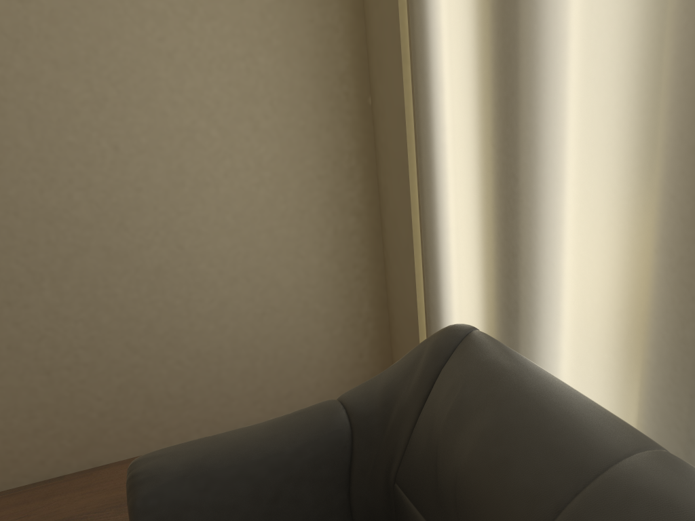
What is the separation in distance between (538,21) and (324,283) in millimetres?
1518

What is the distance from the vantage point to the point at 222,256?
2.40 m

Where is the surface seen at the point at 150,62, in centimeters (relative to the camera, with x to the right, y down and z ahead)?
(-69, -70, 212)

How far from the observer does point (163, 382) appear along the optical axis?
8.12ft

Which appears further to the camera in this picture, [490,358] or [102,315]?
[102,315]

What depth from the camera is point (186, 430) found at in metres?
2.57

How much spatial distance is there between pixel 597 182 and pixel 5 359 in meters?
2.15

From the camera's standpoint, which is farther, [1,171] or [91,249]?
[91,249]

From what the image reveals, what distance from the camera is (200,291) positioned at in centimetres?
241

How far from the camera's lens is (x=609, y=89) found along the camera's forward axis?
1.11 metres

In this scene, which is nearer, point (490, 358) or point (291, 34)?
point (490, 358)

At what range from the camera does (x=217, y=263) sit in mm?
2402

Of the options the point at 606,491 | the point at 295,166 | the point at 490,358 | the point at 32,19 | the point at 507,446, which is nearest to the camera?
the point at 606,491

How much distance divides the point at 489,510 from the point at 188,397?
179 cm

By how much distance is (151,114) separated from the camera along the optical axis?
217 centimetres

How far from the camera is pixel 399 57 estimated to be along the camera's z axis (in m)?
2.05

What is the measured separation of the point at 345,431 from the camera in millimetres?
1479

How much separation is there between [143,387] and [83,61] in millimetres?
1267

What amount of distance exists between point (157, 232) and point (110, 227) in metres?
0.16

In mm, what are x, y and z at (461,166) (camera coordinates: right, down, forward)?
(327, -269, 1720)

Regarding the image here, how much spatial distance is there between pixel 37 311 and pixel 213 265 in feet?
2.18

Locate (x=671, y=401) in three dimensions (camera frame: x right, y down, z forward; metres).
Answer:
(0.59, 0.26, 1.10)

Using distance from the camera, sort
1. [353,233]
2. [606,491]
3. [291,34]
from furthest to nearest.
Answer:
[353,233]
[291,34]
[606,491]
